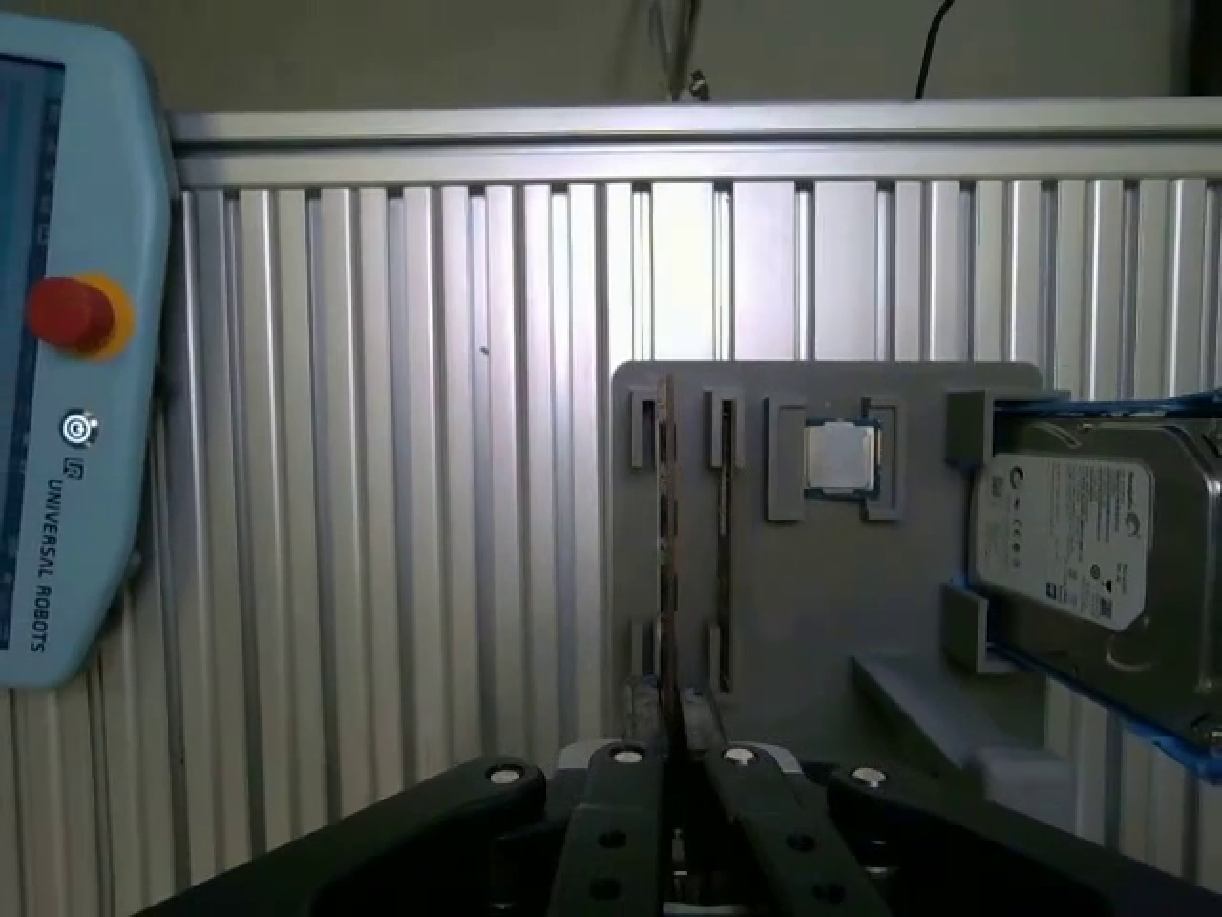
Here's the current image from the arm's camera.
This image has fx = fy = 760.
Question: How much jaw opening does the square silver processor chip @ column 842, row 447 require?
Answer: roughly 3.2 centimetres

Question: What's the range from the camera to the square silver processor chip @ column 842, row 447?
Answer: roughly 35.2 centimetres

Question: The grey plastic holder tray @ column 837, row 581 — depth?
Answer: roughly 36.5 centimetres

